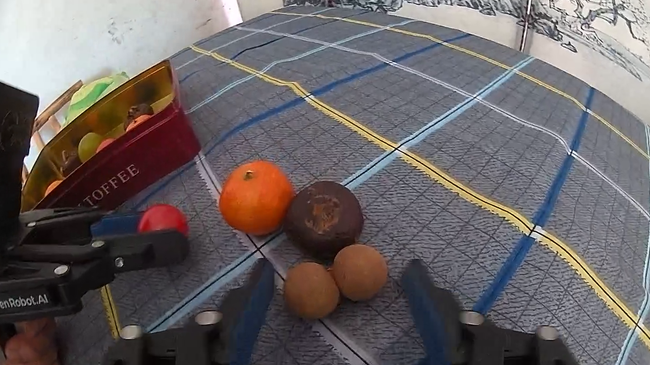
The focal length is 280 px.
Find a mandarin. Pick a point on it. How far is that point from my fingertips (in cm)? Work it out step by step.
Where the fingertips would meet: pixel (340, 267), depth ≈ 12.9 cm
Mandarin: pixel (255, 197), depth ≈ 12.9 cm
Ahead = object depth - fingertip depth = 12.9 - 12.9 = 0.0 cm
Right of the fingertips ≈ -4.1 cm
Down from the fingertips ≈ -3.4 cm
Distance = √(ahead² + right² + down²) = √(0.0² + (-4.1)² + (-3.4)²) = 5.3 cm
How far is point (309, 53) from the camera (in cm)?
31.4
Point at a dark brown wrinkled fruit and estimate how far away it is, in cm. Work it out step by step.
Position in the image: (325, 219)
Edges: (293, 242), (355, 195)
Apparent span = √((355 - 293)² + (242 - 195)²) = 78 px
True span ≈ 3.7 cm
Depth = focal length × true span / apparent span = 280 × 3.7 / 78 = 13.3 cm
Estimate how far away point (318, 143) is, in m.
0.19
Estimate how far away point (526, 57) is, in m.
0.29
